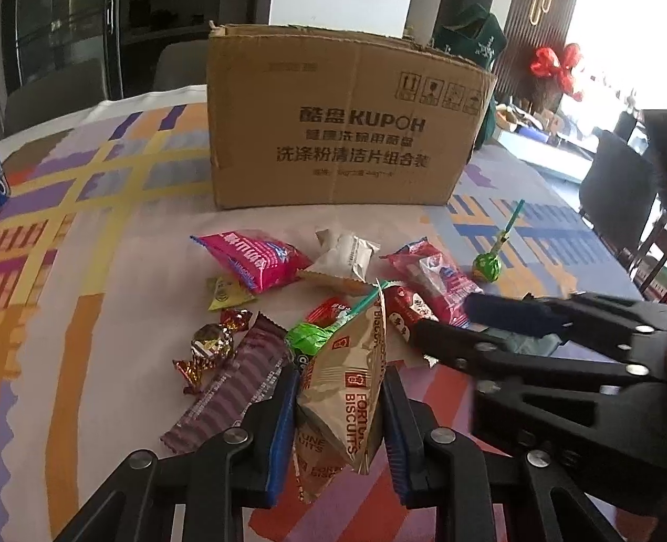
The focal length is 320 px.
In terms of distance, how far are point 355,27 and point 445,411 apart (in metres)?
1.496

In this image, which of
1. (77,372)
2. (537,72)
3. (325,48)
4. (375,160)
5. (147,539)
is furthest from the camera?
(537,72)

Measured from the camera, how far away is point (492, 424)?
0.254 feet

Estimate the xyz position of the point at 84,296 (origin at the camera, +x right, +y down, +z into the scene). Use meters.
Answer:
(-0.181, 0.015, 0.184)

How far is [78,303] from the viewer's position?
178 millimetres

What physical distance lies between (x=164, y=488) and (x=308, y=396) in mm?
51

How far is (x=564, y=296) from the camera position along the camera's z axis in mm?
251

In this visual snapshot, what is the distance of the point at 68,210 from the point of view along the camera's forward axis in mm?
249

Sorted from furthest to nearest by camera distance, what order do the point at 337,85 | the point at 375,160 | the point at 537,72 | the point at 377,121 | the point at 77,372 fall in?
the point at 537,72 > the point at 375,160 > the point at 377,121 > the point at 337,85 > the point at 77,372

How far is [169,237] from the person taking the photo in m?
0.235

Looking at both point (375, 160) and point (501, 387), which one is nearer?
point (501, 387)

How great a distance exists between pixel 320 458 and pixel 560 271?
12.26 inches

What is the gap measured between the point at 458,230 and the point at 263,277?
0.199m

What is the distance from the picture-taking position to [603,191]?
1.001 m

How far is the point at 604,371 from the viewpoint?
7.2 cm

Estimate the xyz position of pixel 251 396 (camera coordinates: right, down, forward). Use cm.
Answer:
(-4.2, 6.3, 15.2)

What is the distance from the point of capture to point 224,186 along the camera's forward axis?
0.246 metres

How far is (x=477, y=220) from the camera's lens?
0.312 metres

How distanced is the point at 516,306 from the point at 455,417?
7.2cm

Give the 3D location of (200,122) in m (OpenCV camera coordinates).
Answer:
(-0.197, -0.224, 0.417)

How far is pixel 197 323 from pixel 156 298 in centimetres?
3.9

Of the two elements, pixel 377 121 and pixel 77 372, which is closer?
pixel 77 372

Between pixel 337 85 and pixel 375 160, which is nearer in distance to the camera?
pixel 337 85
